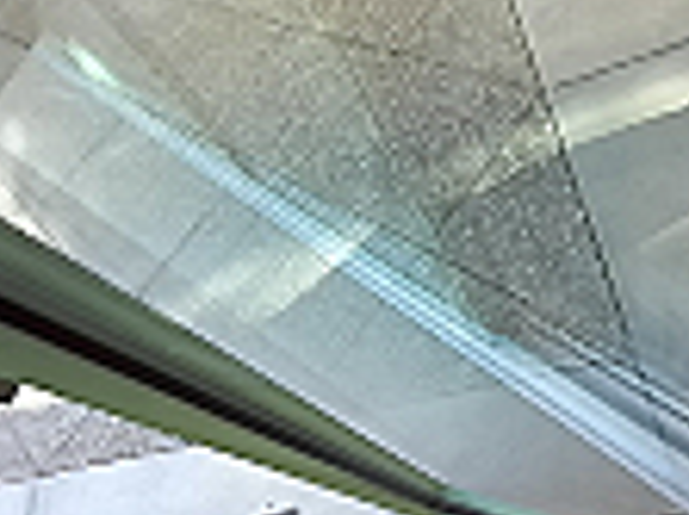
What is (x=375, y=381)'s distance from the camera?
1328mm

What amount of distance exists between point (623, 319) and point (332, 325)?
66.6 cm

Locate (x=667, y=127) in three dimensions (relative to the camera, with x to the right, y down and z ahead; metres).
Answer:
(0.740, -0.301, 1.223)

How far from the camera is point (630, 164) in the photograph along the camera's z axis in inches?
48.27

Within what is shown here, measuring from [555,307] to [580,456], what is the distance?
0.312 meters

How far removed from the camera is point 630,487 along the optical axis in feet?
3.324

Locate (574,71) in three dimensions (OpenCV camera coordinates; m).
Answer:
(0.572, -0.465, 1.354)

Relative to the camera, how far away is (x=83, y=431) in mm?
1630

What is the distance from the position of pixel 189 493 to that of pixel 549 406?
2.957ft

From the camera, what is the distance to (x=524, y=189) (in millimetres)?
1281

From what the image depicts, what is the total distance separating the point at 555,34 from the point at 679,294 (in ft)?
2.461

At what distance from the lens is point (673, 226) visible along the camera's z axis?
1141mm

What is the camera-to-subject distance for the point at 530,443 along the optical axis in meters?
1.128

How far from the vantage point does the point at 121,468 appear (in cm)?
153.6

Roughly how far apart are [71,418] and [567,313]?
4.482 feet

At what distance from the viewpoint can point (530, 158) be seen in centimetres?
130.4

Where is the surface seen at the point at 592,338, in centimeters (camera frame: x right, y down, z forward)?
(52.7, 17.2, 114.3)

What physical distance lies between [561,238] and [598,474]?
50.2 centimetres
